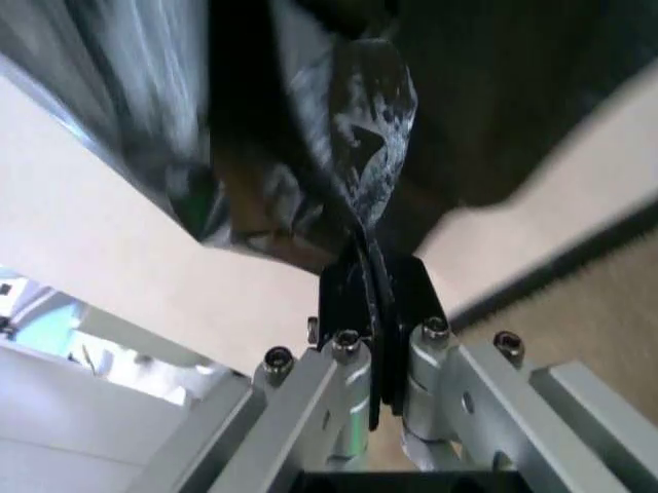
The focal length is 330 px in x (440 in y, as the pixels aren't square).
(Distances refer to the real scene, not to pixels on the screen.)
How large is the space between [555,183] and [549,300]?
0.622 feet

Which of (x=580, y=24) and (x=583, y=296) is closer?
(x=580, y=24)

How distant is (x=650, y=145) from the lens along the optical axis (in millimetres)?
355

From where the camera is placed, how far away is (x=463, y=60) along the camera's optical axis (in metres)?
0.23

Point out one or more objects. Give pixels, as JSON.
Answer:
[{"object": "garbage bag", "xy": [308, 123]}]

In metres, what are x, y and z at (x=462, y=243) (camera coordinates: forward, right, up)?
(0.450, 0.185, 0.005)

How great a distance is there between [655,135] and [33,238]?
2.397ft

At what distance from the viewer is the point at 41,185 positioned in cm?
37.4

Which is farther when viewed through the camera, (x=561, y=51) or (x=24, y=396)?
(x=24, y=396)

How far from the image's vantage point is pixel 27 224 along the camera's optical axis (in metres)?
0.41

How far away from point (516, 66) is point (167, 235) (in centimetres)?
40.1

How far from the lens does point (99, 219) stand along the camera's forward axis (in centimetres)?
40.9

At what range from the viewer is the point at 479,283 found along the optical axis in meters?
0.50

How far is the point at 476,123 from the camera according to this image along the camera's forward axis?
0.849 ft

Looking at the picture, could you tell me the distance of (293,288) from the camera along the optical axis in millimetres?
508

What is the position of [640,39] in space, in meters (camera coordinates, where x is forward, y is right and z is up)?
(0.222, 0.211, 0.105)

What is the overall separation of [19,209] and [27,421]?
72.8cm
